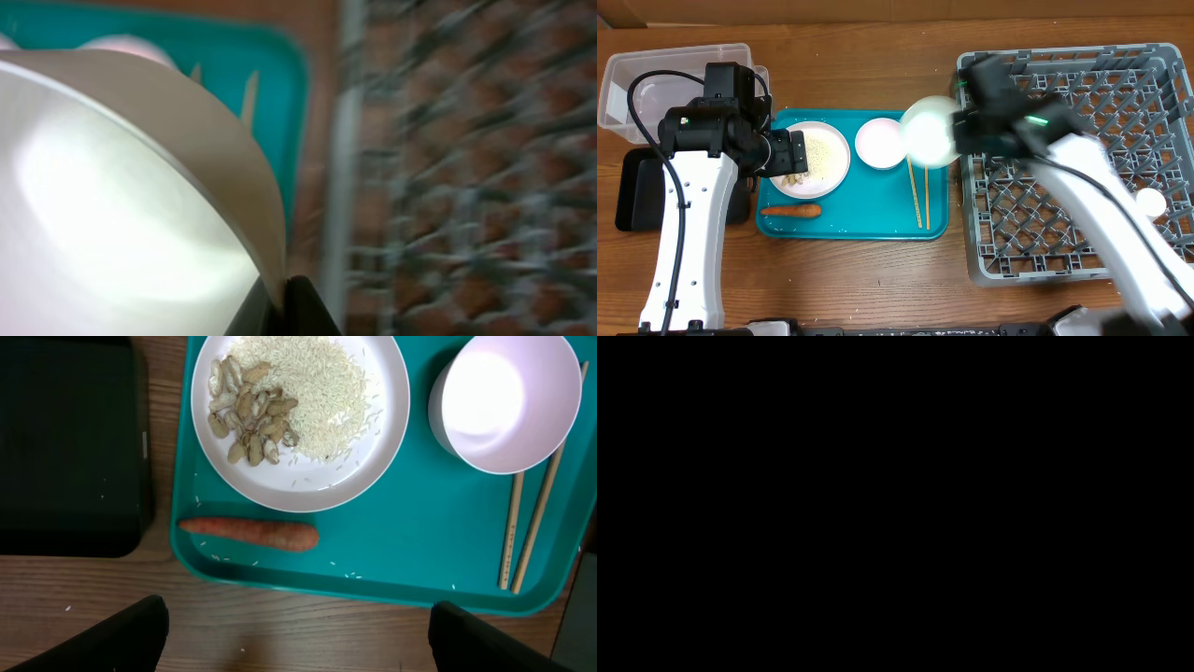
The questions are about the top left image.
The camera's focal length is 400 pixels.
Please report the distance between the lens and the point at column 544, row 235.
31.4 cm
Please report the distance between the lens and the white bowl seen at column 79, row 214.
13.5 cm
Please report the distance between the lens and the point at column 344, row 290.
32.3 cm
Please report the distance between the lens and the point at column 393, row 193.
32.2 cm
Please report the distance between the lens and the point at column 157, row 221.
13.6 cm
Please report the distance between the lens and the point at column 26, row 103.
11.7 cm
